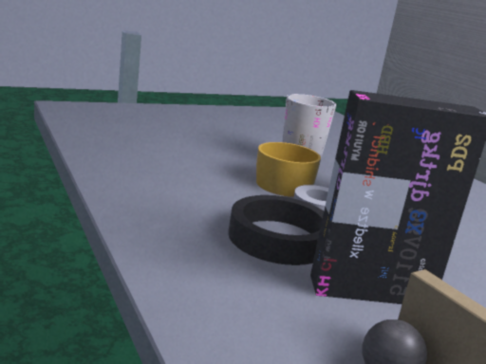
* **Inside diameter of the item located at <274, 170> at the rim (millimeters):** 67
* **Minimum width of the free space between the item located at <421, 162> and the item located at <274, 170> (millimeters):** 169
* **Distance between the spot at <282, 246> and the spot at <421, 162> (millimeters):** 139
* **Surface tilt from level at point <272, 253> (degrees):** 90
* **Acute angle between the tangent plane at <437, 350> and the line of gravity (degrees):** 0
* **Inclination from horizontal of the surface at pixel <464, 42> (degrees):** 90
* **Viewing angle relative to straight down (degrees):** 69
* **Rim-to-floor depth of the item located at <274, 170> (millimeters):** 36
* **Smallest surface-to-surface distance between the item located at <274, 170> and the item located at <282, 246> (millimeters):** 59
